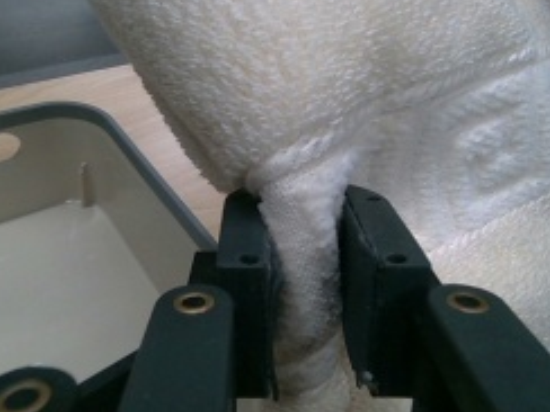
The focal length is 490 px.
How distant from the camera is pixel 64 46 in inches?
65.44

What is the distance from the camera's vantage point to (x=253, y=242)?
0.275 feet

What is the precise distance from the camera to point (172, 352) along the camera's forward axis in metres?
0.061

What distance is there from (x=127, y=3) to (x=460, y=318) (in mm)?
72

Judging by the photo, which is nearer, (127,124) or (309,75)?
(309,75)

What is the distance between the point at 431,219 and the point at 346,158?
0.112ft

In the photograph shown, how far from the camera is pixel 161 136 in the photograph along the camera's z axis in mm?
464

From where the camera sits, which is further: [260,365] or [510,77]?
[510,77]

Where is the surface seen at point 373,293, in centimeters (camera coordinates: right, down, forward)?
(1.5, 1.4, 7.7)

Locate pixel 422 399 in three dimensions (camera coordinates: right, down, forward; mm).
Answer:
(22, 30, 76)

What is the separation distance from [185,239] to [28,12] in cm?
191.4

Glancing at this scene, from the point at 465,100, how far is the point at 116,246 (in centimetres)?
28.6

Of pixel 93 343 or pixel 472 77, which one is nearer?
pixel 472 77

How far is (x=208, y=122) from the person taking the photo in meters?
0.090

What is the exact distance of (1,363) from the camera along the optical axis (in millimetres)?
278

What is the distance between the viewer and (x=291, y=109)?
0.091 m

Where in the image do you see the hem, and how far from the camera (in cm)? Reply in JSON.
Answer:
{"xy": [303, 266], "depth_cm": 9.4}

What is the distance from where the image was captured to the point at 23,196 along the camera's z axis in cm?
34.8
